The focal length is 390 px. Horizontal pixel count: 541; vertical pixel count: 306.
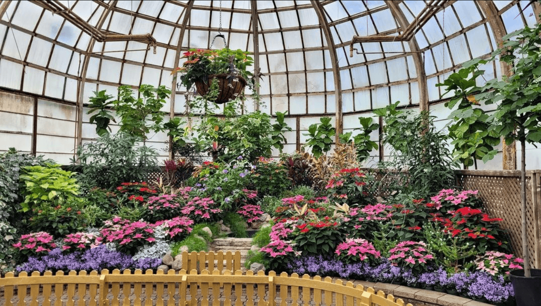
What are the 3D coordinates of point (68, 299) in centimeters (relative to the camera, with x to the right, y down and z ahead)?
(-171, 124, 327)

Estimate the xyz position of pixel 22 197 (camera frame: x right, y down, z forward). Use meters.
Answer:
(-3.59, 0.64, 5.57)

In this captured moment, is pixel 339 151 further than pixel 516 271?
Yes

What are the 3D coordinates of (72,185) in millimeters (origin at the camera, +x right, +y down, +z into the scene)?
(-2881, 477, 5605)

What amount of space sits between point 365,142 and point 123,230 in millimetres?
6654

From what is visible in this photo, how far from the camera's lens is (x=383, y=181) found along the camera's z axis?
686 centimetres

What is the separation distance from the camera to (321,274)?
4.49 metres

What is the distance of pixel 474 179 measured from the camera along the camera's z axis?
5102 millimetres

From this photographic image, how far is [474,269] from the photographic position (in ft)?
13.2

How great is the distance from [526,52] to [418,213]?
2.25 m

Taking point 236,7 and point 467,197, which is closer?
point 467,197

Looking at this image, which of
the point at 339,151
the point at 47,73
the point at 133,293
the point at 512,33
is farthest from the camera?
the point at 47,73

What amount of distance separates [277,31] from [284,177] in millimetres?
5049

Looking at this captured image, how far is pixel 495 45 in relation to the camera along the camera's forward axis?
7.56 metres

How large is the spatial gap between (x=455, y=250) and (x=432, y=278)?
0.46 m

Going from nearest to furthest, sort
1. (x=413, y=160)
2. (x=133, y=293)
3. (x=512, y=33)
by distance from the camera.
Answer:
(x=512, y=33), (x=133, y=293), (x=413, y=160)

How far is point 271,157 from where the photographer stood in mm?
9648

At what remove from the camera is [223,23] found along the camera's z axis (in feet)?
35.9

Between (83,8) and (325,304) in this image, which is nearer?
(325,304)

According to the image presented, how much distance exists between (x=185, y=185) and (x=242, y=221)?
2.41 metres

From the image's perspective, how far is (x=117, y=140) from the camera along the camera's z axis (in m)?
7.50

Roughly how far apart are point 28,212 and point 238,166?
10.8ft

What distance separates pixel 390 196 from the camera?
20.1ft
